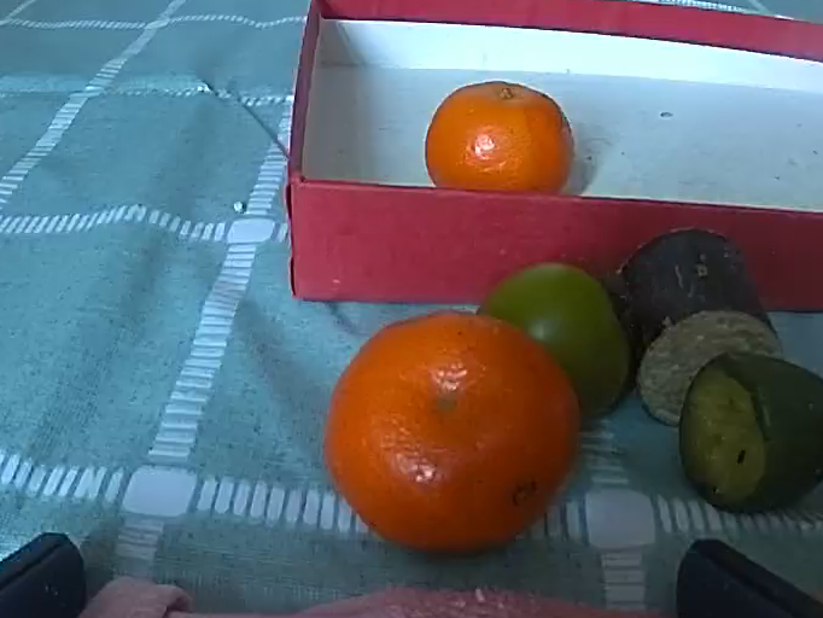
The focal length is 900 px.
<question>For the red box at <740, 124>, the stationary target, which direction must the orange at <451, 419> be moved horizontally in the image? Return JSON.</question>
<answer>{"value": "right"}</answer>
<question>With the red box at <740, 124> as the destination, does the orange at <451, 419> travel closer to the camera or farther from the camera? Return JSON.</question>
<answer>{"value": "farther"}</answer>
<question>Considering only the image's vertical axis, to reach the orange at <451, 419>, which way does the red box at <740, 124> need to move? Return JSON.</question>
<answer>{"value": "down"}</answer>
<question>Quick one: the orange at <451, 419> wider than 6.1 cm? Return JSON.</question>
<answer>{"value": false}</answer>
